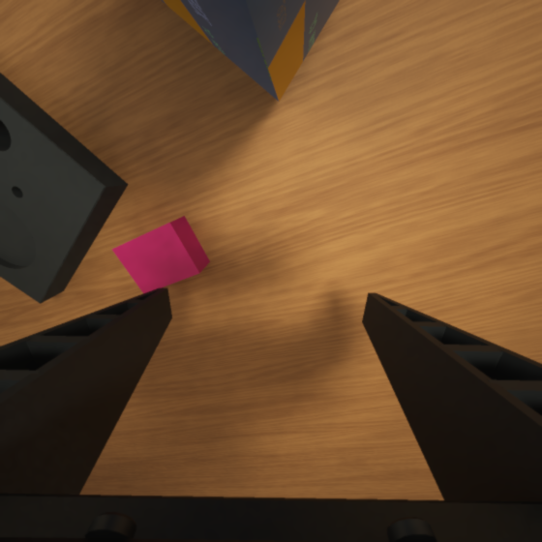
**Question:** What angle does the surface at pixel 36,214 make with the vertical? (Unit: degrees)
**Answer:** 90

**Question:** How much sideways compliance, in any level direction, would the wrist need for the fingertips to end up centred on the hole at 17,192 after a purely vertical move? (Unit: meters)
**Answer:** 0.140

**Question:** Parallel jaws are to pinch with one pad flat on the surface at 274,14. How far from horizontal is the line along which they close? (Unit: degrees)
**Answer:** 0

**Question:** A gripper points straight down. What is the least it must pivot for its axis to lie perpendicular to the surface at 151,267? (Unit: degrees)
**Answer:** 0

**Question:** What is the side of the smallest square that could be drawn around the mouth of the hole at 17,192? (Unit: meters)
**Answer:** 0.006

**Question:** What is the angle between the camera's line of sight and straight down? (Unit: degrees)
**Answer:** 26

